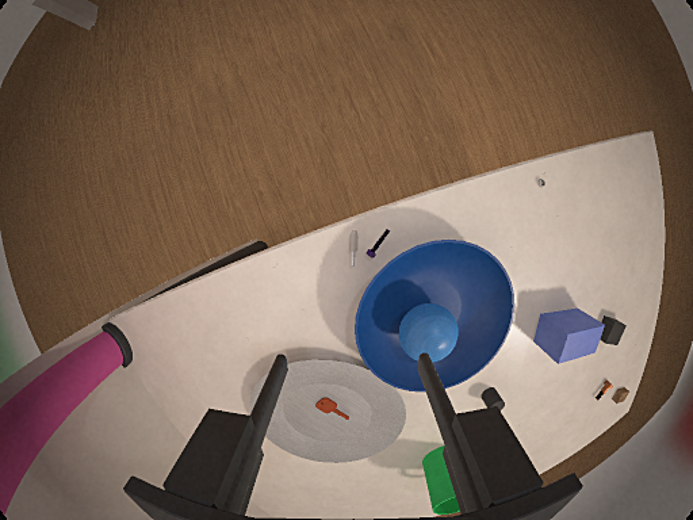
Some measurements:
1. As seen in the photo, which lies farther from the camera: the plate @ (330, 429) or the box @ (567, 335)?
The plate is farther.
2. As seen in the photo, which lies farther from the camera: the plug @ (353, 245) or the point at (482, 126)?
The point at (482, 126) is farther.
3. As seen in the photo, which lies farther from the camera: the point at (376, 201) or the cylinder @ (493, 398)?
The point at (376, 201) is farther.
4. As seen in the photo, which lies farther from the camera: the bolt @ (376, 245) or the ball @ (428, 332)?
The bolt is farther.
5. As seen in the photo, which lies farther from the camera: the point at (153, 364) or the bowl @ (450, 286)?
The point at (153, 364) is farther.
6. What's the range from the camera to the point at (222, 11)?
About 35.4in.
